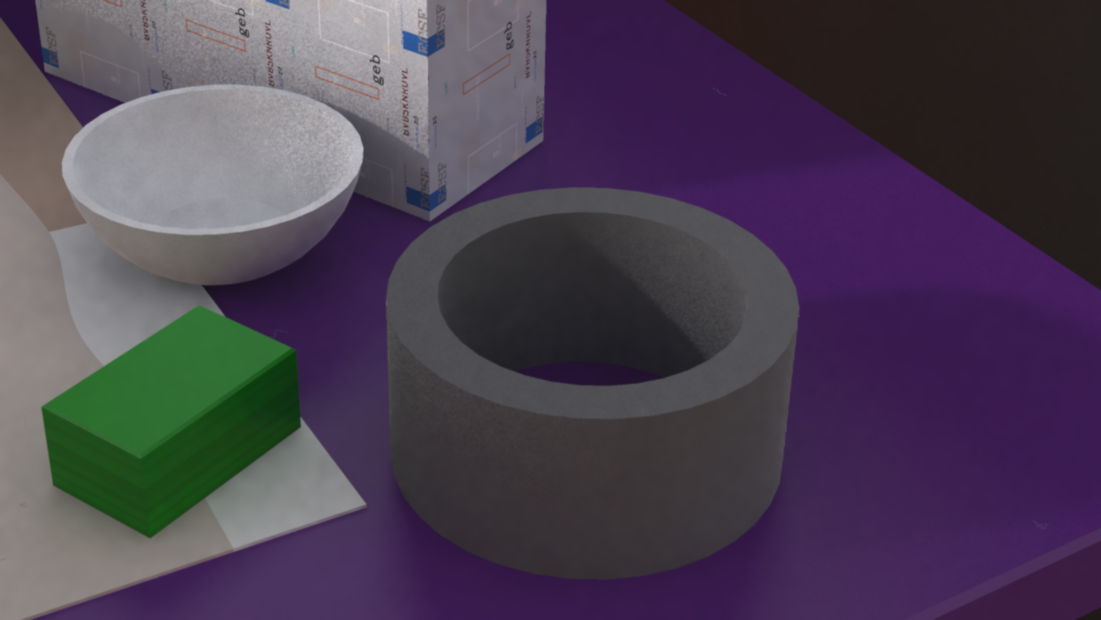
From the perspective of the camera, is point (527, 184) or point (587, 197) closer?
point (587, 197)

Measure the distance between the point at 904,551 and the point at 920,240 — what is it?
0.14 metres

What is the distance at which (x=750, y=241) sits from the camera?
1.704 feet

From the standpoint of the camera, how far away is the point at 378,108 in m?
0.60

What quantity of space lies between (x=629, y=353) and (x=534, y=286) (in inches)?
1.34

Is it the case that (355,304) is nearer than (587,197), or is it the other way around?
(587,197)

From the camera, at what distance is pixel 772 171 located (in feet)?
2.11

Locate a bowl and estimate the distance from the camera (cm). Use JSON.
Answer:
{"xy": [214, 179], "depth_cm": 61.5}

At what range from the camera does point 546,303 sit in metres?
0.54

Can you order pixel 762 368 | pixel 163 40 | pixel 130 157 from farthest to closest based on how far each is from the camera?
pixel 163 40 → pixel 130 157 → pixel 762 368

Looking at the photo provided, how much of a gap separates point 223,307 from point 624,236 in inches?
4.75

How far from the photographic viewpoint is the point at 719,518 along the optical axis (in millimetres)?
487

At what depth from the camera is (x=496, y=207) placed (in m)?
0.53

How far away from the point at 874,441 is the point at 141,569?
7.46 inches

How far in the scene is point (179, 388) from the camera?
49.7cm

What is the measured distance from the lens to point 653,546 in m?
0.48

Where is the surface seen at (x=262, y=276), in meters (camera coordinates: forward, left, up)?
(0.578, 0.082, 0.009)

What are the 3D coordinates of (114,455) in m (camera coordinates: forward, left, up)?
(0.482, 0.103, -0.035)
